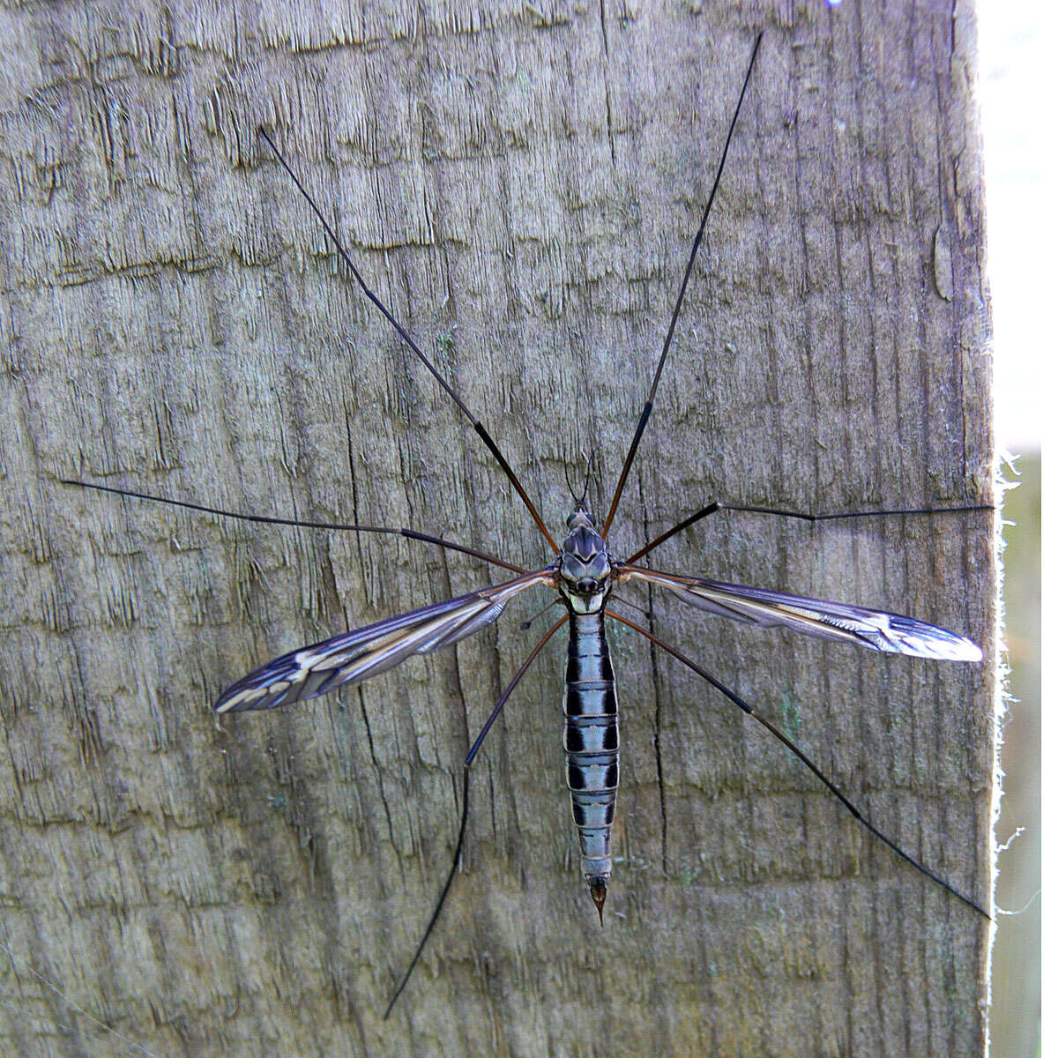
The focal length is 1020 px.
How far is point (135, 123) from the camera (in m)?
0.06
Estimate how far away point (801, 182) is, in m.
0.06
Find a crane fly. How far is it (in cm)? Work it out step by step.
Pixel: (584, 612)
Endpoints: (80, 486), (977, 656)
Size in pixels = sqrt((977 - 80)^2 + (656 - 486)^2) = 913 px
Actual size ≈ 5.6 cm
Distance = focal length * actual size / size in pixels = 1020 * 5.6 / 913 = 6.3 cm
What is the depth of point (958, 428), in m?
0.06
